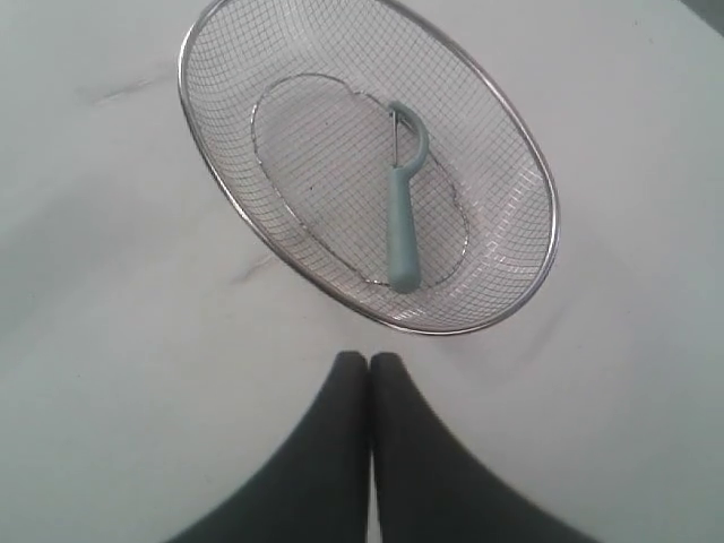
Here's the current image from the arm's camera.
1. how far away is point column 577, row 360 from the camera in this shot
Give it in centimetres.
42.8
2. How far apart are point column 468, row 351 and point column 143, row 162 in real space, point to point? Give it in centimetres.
28.4
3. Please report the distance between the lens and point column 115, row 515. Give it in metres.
0.340
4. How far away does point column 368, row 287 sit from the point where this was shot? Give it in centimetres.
41.8
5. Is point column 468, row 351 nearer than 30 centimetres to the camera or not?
no
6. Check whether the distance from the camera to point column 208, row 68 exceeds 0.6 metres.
no
